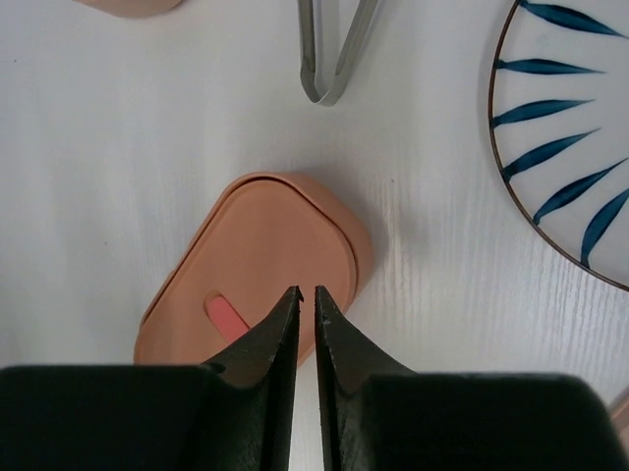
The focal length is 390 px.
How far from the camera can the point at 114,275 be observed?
343 millimetres

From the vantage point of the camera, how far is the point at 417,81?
0.220 metres

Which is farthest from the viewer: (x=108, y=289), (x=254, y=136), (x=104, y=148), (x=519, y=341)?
(x=108, y=289)

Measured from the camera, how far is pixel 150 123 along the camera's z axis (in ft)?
0.975

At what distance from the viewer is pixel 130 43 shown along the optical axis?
0.291m

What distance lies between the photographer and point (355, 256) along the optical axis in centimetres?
20.6

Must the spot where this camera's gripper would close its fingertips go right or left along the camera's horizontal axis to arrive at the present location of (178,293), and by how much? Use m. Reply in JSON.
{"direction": "left", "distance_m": 0.086}

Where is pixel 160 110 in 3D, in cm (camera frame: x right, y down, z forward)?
(-11.7, -9.8, 29.2)

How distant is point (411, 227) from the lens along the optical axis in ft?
0.774

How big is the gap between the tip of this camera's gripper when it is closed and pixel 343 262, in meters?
0.059

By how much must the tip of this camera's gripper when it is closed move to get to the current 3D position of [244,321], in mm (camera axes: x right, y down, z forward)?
(-39, 31, 88)

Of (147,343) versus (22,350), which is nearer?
(147,343)

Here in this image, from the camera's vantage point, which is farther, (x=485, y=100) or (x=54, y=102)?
(x=54, y=102)

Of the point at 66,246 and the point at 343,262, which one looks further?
the point at 66,246

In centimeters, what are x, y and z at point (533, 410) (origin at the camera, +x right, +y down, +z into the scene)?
(1.8, 1.4, 3.2)

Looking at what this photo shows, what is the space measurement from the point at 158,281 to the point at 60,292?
13.3 centimetres

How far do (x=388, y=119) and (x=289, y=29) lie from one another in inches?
3.42

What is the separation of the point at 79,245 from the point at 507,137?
359 mm

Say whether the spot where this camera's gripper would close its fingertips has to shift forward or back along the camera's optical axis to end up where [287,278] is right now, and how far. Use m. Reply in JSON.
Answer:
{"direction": "forward", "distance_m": 0.070}

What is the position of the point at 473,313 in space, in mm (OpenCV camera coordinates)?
(96, 45, 231)

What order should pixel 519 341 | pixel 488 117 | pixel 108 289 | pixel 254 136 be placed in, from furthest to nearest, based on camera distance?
1. pixel 108 289
2. pixel 254 136
3. pixel 519 341
4. pixel 488 117

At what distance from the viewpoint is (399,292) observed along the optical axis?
0.807 ft

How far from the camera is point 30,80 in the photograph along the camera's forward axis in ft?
1.115

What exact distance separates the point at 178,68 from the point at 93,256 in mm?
187

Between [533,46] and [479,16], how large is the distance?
34mm

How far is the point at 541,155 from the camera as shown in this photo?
196 mm
